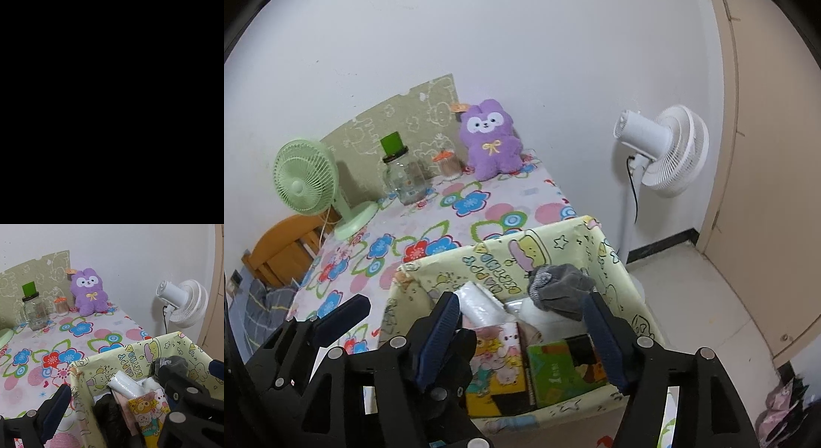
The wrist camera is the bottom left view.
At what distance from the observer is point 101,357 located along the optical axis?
18.5 centimetres

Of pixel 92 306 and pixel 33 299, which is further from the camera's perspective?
pixel 92 306

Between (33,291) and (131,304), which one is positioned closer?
(33,291)

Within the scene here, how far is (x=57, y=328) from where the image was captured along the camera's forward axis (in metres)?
0.468

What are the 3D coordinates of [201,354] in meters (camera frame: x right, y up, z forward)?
(0.138, -0.026, 0.174)

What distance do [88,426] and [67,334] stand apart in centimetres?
36.1

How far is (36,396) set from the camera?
0.238 metres

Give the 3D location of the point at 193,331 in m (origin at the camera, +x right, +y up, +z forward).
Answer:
(0.753, 0.052, 1.092)

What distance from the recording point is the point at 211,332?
3.181 ft

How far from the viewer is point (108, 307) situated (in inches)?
22.68

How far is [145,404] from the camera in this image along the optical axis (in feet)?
0.476

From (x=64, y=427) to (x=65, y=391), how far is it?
5.88 inches

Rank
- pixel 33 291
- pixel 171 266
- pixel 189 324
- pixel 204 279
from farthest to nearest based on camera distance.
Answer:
pixel 204 279 → pixel 171 266 → pixel 189 324 → pixel 33 291

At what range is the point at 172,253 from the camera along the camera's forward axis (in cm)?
66.0

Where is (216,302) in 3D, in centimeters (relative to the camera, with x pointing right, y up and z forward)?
(84.6, 29.9, 84.4)

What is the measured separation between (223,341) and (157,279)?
76.3 cm

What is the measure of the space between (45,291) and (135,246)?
49.6 centimetres

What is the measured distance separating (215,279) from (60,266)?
3.570ft

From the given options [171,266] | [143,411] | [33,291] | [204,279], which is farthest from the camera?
[204,279]

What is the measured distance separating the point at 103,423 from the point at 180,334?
7.45 inches

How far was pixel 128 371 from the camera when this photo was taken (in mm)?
212

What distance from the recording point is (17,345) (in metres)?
0.412

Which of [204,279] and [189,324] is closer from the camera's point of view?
[189,324]
